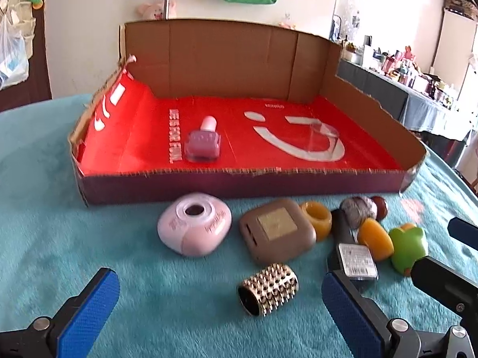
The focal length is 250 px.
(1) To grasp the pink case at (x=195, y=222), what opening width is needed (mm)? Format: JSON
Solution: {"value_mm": 46}
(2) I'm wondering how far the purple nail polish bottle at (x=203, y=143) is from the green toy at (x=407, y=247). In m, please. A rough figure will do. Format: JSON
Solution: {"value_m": 0.21}
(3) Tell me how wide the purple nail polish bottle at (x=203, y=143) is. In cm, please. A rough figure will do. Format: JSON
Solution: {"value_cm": 3}
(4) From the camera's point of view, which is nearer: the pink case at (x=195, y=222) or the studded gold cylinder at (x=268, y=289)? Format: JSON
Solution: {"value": "studded gold cylinder"}
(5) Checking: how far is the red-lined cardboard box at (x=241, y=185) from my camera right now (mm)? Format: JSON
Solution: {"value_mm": 195}
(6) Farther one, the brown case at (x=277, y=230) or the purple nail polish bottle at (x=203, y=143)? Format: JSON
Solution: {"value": "purple nail polish bottle"}
